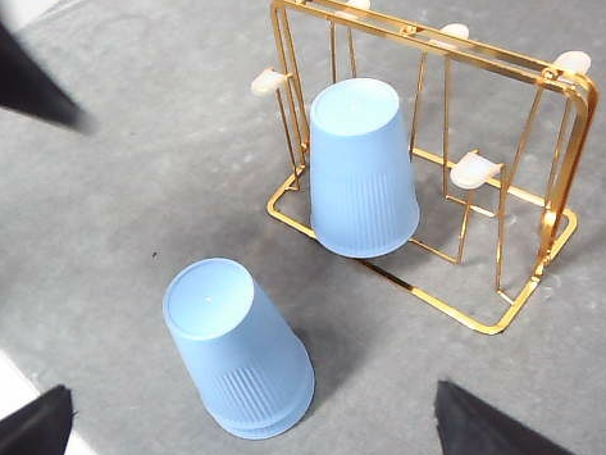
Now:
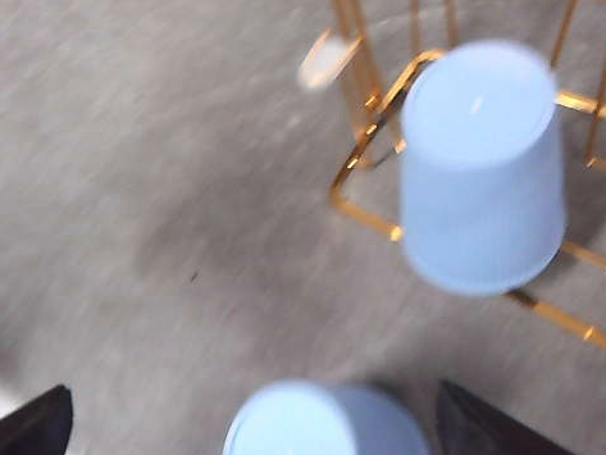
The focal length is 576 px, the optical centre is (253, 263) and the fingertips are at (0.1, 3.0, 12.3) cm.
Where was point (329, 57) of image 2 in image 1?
[270, 79]
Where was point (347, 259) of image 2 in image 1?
[273, 248]
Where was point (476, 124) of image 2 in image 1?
[352, 114]
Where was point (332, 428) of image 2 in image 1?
[243, 275]
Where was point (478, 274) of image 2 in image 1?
[355, 241]
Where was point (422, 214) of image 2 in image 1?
[322, 184]
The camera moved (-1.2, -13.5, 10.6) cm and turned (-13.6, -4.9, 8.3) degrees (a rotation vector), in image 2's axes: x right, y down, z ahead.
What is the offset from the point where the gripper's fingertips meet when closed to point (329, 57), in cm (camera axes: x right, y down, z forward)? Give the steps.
Same point in image 1: (270, 79)
Lens distortion: small
Without the rotation = (270, 79) rotated by (13.6, 4.9, -8.3) degrees = (284, -93)
Shift in y = -93 - 57 = -150 px
Pixels from centre = -93 - 263 = -356 px
Depth = (focal length · move down - pixels from centre · move ahead) / shift = (576 · (-13.5) - (-356) · 10.6) / (-150) = (-7776 - (-3773.6)) / (-150) = -4002.4 / (-150) = 26.7 cm
Right of the camera = (x - centre x) · depth / focal length = (329 - 253) · 26.7 / 576 = 3.5 cm
Down from the camera = (y - centre y) · depth / focal length = (57 - 263) · 26.7 / 576 = -9.5 cm
Offset = (right, down, depth) - fingertips = (3.5, -9.5, 26.7) - (0.1, 3.0, 12.3) = (3.4, -12.5, 14.4) cm
If I closed now, would that point be between the fingertips? no
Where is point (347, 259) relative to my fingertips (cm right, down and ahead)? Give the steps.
Same point in image 1: (273, 248)
Lens distortion: small
Without the rotation = (273, 248) rotated by (13.6, 4.9, -8.3) degrees = (312, 101)
Shift in y = 101 - 259 = -158 px
Pixels from centre = 101 - 263 = -162 px
Depth = (focal length · move down - pixels from centre · move ahead) / shift = (576 · (-13.5) - (-162) · 10.6) / (-158) = (-7776 - (-1717.2)) / (-158) = -6058.8 / (-158) = 38.3 cm
Right of the camera = (x - centre x) · depth / focal length = (347 - 253) · 38.3 / 576 = 6.3 cm
Down from the camera = (y - centre y) · depth / focal length = (259 - 263) · 38.3 / 576 = -0.3 cm
Offset = (right, down, depth) - fingertips = (6.3, -0.3, 38.3) - (0.1, 3.0, 12.3) = (6.2, -3.3, 26.0) cm
If I closed now, would that point be between the fingertips? no
